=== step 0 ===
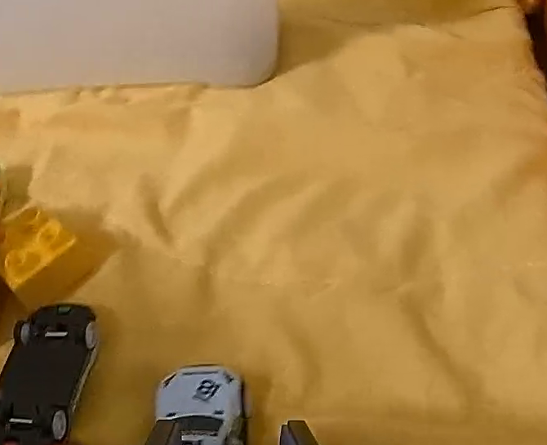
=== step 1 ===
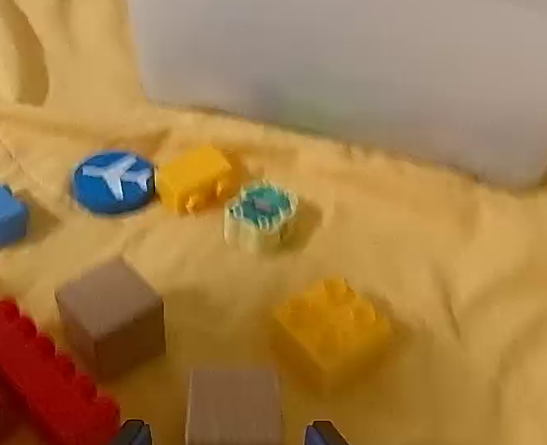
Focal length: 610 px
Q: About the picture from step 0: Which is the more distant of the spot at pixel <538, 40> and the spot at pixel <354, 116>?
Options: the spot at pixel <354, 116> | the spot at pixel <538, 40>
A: the spot at pixel <538, 40>
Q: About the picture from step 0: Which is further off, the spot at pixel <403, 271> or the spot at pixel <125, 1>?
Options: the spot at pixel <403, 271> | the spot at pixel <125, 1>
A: the spot at pixel <125, 1>
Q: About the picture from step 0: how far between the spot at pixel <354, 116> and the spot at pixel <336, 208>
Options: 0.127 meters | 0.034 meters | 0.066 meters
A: 0.066 meters
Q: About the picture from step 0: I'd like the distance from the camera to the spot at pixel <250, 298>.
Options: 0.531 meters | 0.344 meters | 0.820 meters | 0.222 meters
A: 0.222 meters
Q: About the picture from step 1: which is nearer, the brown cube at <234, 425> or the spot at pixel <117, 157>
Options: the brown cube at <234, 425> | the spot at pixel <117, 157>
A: the brown cube at <234, 425>
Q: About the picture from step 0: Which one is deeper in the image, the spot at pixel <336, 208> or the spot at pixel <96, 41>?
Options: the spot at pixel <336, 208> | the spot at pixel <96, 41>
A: the spot at pixel <96, 41>
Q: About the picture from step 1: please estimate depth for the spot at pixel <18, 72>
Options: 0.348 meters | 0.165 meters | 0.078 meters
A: 0.348 meters
